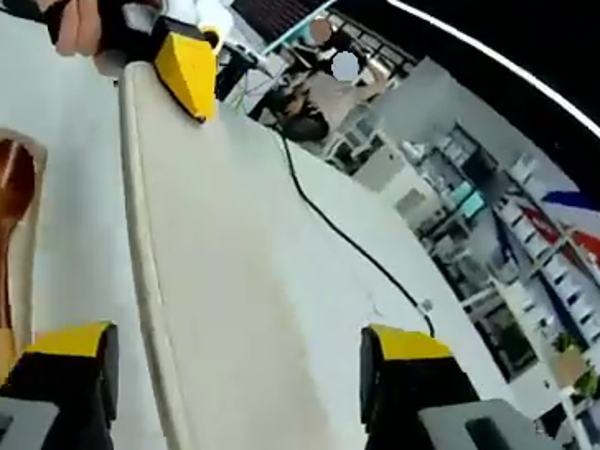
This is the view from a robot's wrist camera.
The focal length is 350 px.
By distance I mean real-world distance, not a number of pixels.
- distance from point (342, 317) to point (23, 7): 58.2 centimeters
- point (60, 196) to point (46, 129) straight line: 8.0 centimeters
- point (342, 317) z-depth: 40.3 centimeters
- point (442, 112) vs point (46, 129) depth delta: 496.1 centimeters
